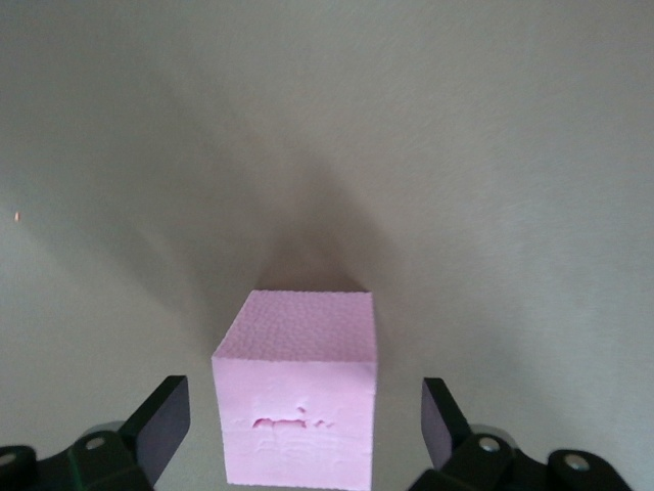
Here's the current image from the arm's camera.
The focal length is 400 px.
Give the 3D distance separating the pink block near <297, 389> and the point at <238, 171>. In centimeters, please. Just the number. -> 9.9
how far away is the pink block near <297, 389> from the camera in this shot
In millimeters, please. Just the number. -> 143
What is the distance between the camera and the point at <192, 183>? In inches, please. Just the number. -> 7.3
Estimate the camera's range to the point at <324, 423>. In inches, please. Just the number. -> 5.8
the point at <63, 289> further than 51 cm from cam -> no
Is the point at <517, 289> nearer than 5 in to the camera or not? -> no
